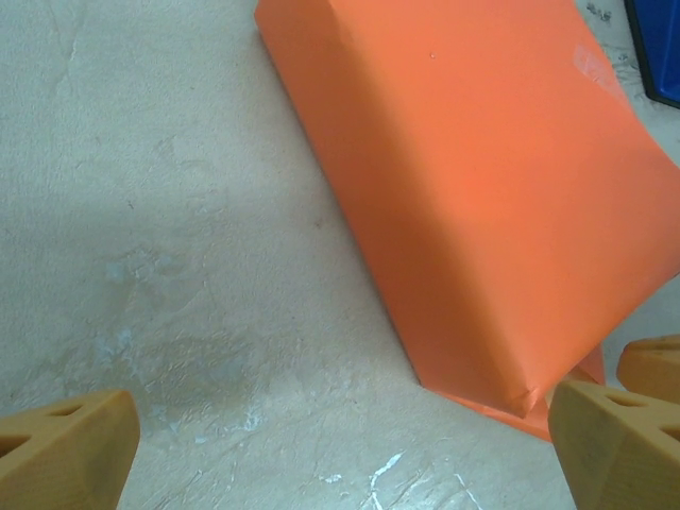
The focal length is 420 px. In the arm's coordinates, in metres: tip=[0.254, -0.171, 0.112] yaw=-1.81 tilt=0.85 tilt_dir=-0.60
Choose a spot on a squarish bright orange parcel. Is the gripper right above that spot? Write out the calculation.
Squarish bright orange parcel: at (508, 196)
Spot straight below the gripper: (255, 397)
Error right in the picture ≈ 0.081 m
Error up in the picture ≈ 0.076 m
Picture right, in the arm's axes = (cos(yaw), sin(yaw)) = (cos(-1.81), sin(-1.81)) = (-0.237, -0.972)
Picture up, in the arm's axes = (-sin(yaw), cos(yaw)) = (0.972, -0.237)
Move = error right * picture right + error up * picture up = 0.081 * (-0.237, -0.972) + 0.076 * (0.972, -0.237) = (0.055, -0.097) m
Target = tip + move = (0.254, -0.171) + (0.055, -0.097) = (0.309, -0.268) m
Length of the move = sqrt(0.055^2 + (-0.097)^2) = 0.112 m
Lined up (within 0.02 m)? 0.112 >= 0.02, so no
